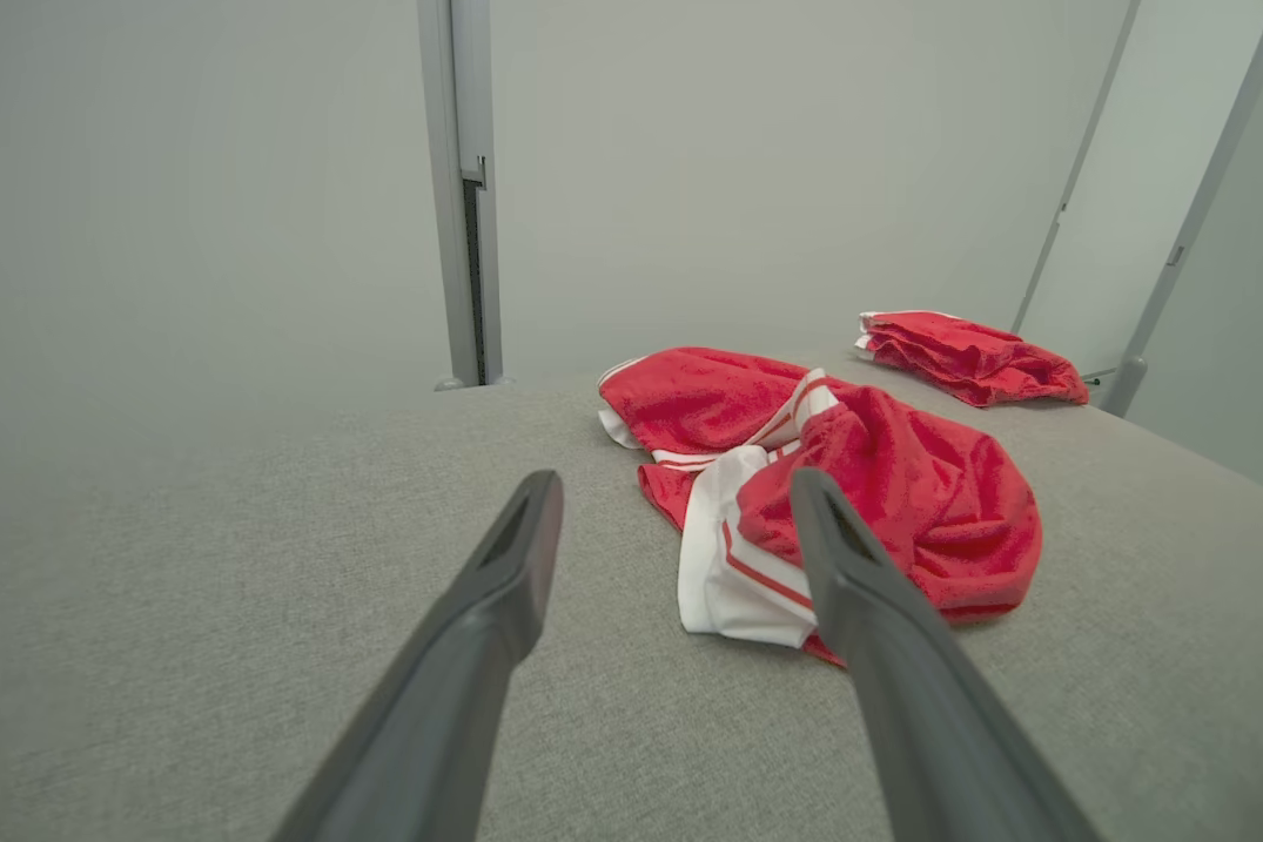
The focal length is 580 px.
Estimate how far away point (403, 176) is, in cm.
60.1
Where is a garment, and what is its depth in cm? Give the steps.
Location: (976, 362)
Edges: (863, 331), (1087, 397)
Span in the image = √((1087 − 863)² + (397 − 331)²) = 234 px
Real span ≈ 21.3 cm
Depth = focal length × real span / span in the image = 580 × 21.3 / 234 = 52.8 cm
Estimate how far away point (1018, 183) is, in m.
1.012
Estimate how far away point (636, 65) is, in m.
0.645
